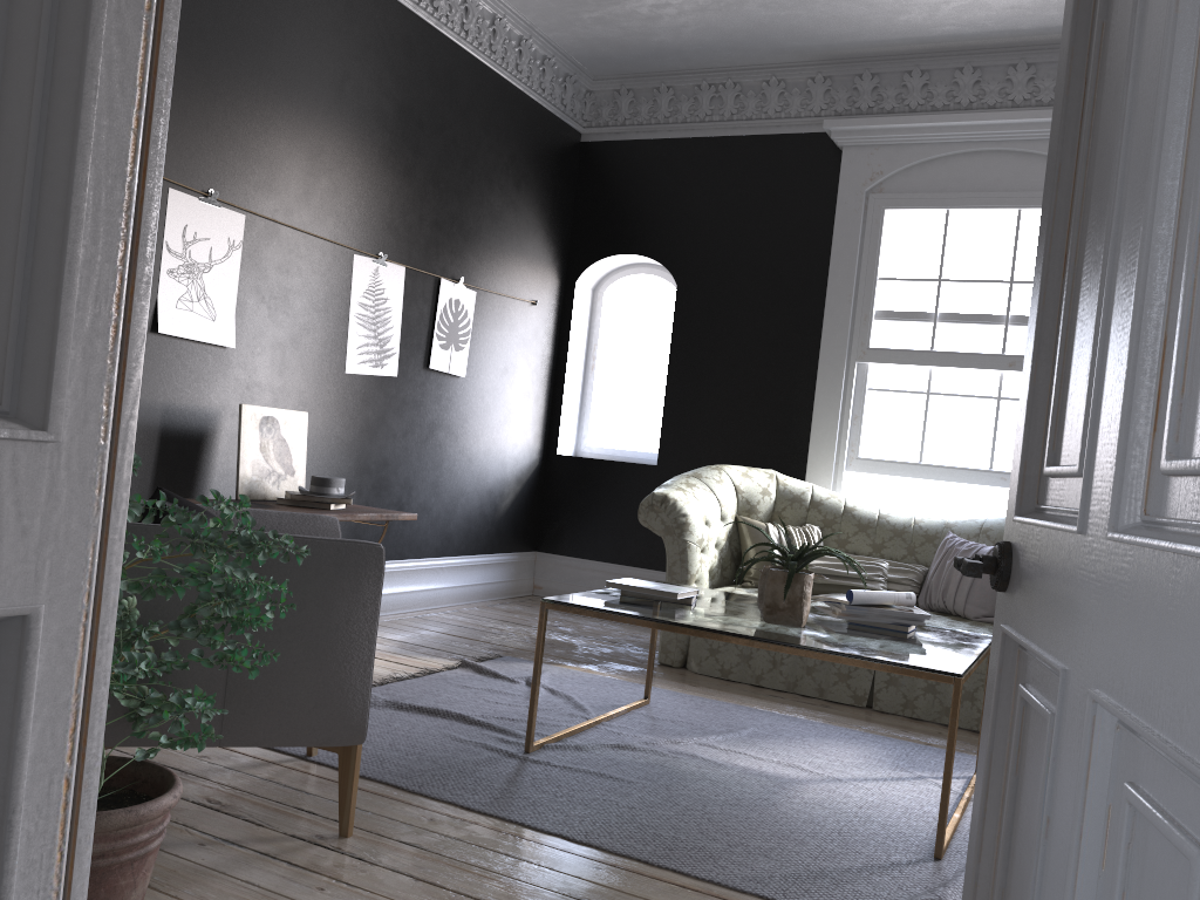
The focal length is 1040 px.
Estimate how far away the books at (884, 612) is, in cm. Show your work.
Edge pixels: (831, 609), (930, 615)
True size ≈ 37.9 cm
Size in pixels = √((930 - 831)² + (615 - 609)²) = 99 px
Distance = focal length · true size / size in pixels = 1040 · 37.9 / 99 = 398.1 cm
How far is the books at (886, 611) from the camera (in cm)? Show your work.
Edge pixels: (842, 607), (930, 614)
True size ≈ 33.7 cm
Size in pixels = √((930 - 842)² + (614 - 607)²) = 88 px
Distance = focal length · true size / size in pixels = 1040 · 33.7 / 88 = 398.3 cm
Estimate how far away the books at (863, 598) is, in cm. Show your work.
Edge pixels: (822, 595), (916, 600)
True size ≈ 36.2 cm
Size in pixels = √((916 - 822)² + (600 - 595)²) = 94 px
Distance = focal length · true size / size in pixels = 1040 · 36.2 / 94 = 400.5 cm
